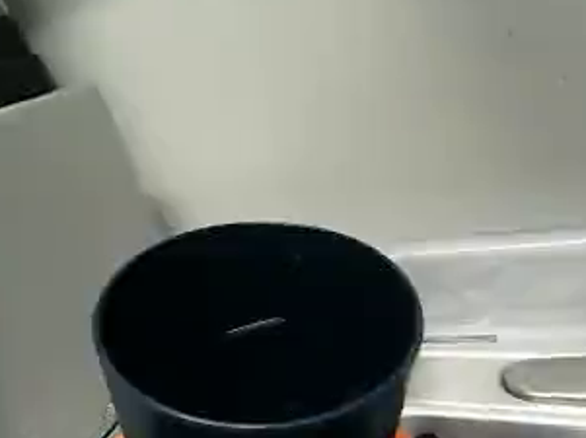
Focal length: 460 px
What's the camera's distance to the spot at pixel column 254, row 269?
15.4 cm
Is the spot at pixel column 466, row 111 or is the spot at pixel column 183, row 185 the farther one from the camera?
the spot at pixel column 183, row 185
Next: depth of the spot at pixel column 69, row 267 minus depth of the spot at pixel column 246, row 294.
25.4 cm
How far from the spot at pixel column 246, row 294 is the spot at pixel column 69, row 267?
31.7 cm
the depth at the spot at pixel column 413, row 139?
47.3 cm
Along the viewing direction, how far away is the spot at pixel column 131, row 199?
49.7 cm
